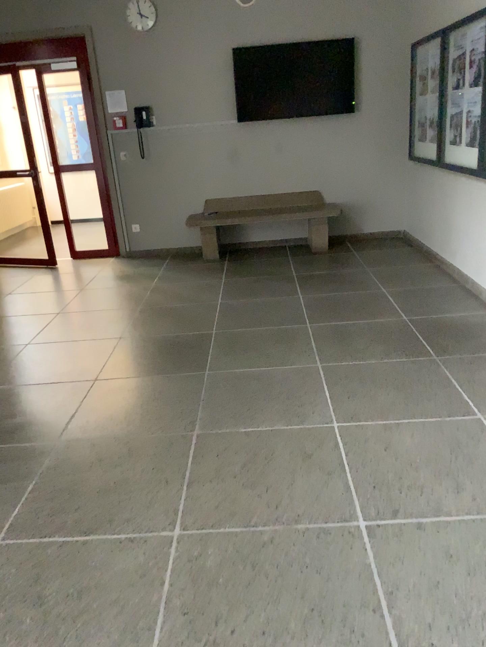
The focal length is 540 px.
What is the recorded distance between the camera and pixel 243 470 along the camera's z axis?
2.33m

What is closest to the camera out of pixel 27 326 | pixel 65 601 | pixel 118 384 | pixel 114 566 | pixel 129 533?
pixel 65 601

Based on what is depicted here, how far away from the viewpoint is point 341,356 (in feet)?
11.0

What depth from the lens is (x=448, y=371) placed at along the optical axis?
9.95ft

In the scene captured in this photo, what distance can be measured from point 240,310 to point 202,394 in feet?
4.53

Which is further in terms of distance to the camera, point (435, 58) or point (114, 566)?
point (435, 58)

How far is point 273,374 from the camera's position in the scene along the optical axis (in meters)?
3.20

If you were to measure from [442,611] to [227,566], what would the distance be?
0.68m

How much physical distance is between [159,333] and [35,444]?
146 centimetres

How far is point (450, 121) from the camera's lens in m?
4.48

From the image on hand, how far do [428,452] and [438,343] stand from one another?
1220 millimetres

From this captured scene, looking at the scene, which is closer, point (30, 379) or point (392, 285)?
point (30, 379)

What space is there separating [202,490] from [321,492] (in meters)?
0.49

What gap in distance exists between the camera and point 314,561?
1.81m

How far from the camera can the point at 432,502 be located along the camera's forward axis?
6.66ft

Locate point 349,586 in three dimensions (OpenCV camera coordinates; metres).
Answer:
(0.34, 0.86, 1.71)

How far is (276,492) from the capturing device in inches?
85.4

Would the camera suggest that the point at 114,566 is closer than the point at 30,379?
Yes

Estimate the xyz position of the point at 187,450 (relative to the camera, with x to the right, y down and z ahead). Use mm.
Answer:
(-255, 624, 2508)

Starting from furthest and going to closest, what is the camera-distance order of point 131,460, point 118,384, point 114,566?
point 118,384 → point 131,460 → point 114,566

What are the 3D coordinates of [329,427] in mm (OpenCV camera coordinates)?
(421, 536, 2598)

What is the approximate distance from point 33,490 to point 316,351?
1866mm

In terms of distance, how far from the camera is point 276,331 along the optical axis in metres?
3.84
